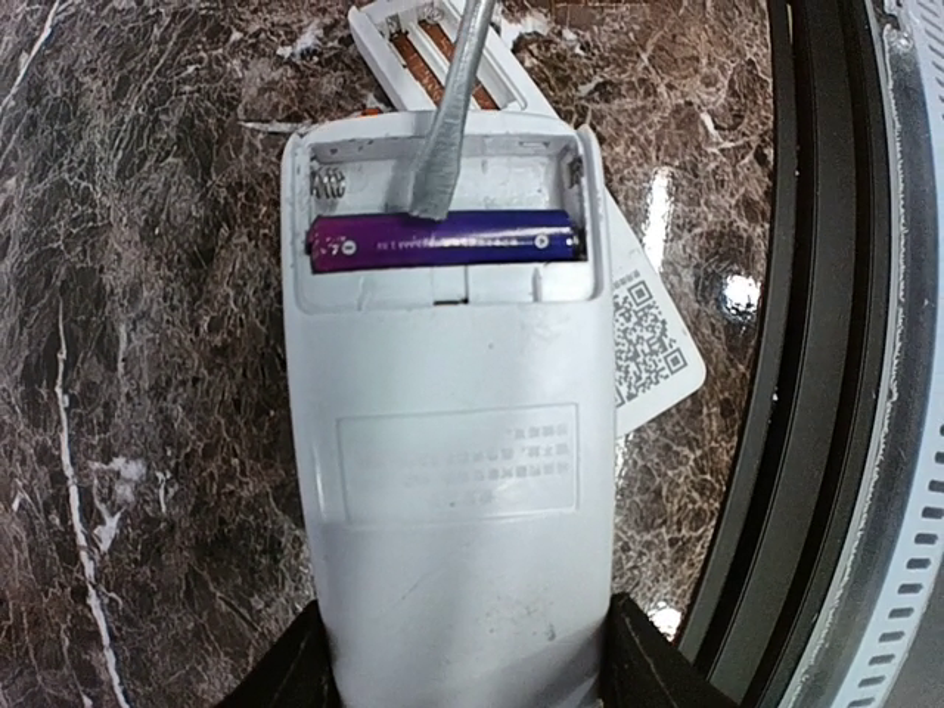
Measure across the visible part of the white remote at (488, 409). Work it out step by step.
Physical size ≈ 5.2 cm
Endpoints: (292, 413), (612, 407)
Size in the image = √((612 - 292)² + (413 - 407)²) = 320 px
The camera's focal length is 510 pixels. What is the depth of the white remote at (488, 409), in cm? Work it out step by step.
Distance = focal length · physical size / size in the image = 510 · 5.2 / 320 = 8.3 cm
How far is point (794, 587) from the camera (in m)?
0.138
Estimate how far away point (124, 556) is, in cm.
14.6
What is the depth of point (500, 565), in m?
0.079
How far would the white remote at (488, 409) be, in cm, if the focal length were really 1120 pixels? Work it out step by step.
Distance = focal length · physical size / size in the image = 1120 · 5.2 / 320 = 18.2 cm
